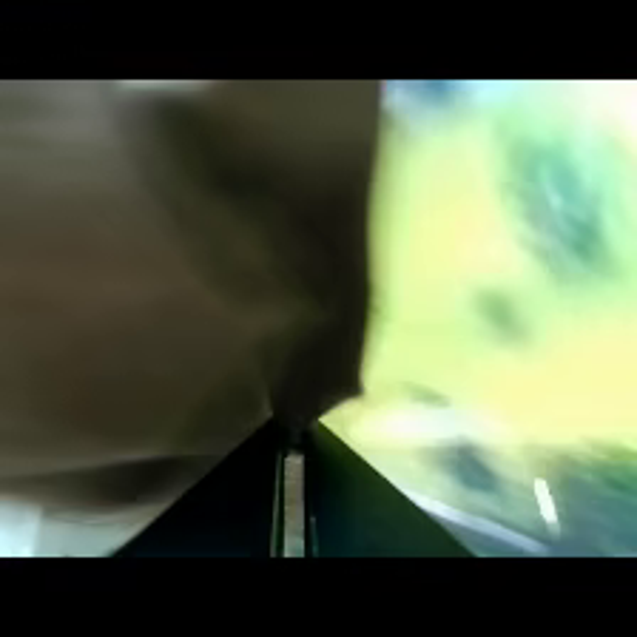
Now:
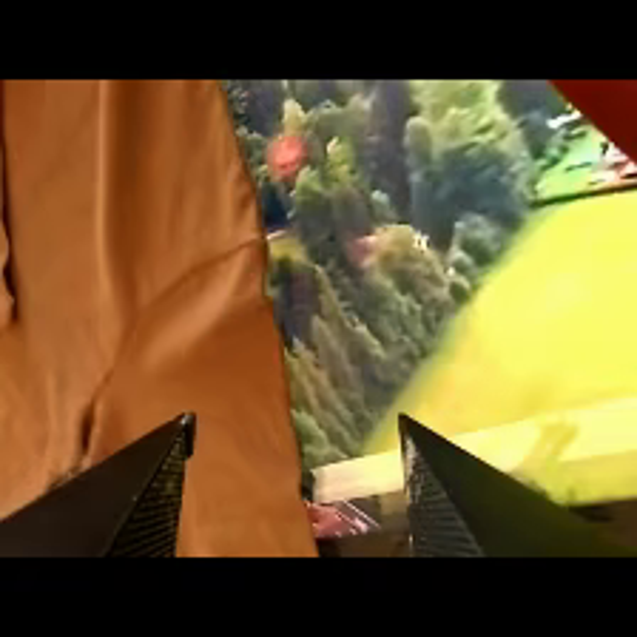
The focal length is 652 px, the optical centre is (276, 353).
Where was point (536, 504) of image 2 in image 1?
on the gripper
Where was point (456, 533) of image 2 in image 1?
on the gripper
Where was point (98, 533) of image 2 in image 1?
on the gripper
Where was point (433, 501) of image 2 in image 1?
on the gripper
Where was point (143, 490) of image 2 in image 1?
on the gripper
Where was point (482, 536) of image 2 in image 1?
on the gripper
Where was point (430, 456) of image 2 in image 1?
on the gripper
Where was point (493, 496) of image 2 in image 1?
on the gripper
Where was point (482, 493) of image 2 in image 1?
on the gripper
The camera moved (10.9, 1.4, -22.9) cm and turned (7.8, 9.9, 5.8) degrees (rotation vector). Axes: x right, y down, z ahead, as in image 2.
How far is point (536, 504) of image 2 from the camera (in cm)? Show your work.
Same point in image 1: it moves with the camera, so can't triangulate
Depth by eye ~ 11.8 cm
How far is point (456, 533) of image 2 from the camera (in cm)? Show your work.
Same point in image 1: it moves with the camera, so can't triangulate
Depth by eye ~ 12.9 cm
